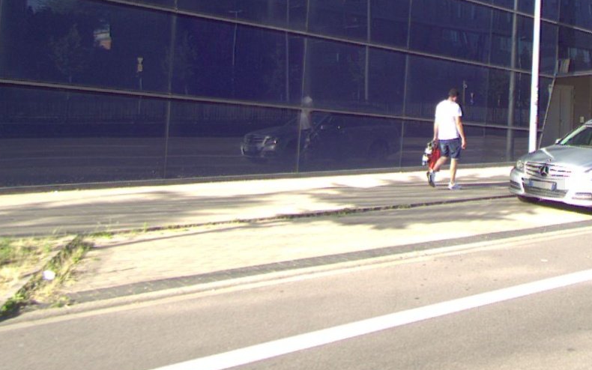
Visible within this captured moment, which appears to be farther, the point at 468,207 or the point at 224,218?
the point at 468,207

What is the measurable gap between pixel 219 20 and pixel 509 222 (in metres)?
5.80

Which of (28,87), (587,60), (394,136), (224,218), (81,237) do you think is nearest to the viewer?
(81,237)

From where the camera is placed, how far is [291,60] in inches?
532

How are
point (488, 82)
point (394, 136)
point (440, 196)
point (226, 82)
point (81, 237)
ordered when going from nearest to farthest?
point (81, 237)
point (440, 196)
point (226, 82)
point (394, 136)
point (488, 82)

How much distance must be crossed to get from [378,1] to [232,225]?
7.27 metres

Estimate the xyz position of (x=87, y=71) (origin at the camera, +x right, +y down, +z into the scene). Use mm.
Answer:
(-3132, -1657, 11322)

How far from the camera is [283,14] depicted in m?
13.3

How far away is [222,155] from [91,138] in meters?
2.32

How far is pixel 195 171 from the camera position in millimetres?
12559

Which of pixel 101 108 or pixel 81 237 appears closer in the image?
pixel 81 237

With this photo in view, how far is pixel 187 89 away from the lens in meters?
12.4

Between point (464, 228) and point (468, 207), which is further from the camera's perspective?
point (468, 207)

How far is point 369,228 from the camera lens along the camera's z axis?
9333 millimetres

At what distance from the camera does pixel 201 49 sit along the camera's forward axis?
12.4 meters

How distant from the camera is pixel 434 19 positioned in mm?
15622

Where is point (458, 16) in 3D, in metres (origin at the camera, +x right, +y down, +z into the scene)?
(3.65, -3.59, 16.15)

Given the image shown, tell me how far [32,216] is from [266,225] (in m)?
2.78

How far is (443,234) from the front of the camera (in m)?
9.19

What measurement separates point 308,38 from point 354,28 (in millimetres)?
1160

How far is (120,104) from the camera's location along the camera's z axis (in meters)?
11.6

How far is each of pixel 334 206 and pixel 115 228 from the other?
131 inches

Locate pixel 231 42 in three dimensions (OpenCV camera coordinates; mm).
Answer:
(-1100, -2372, 12756)
